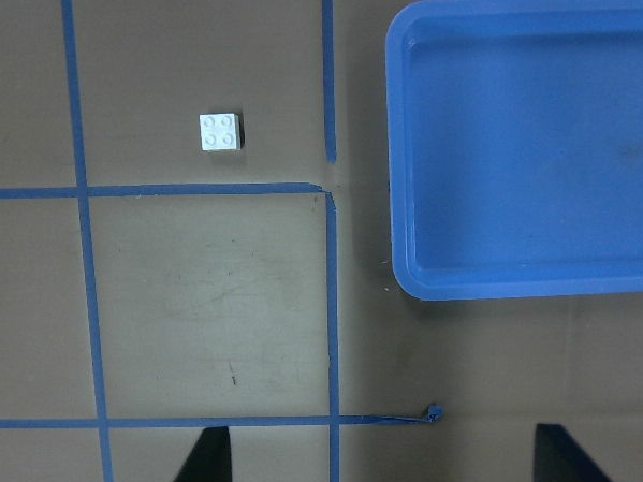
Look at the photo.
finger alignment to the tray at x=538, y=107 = Right: 16.6 cm, then up: 15.7 cm.
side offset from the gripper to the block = Left: 13.2 cm.
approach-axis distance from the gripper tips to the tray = 33.0 cm.
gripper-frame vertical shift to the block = Up: 13.2 cm.
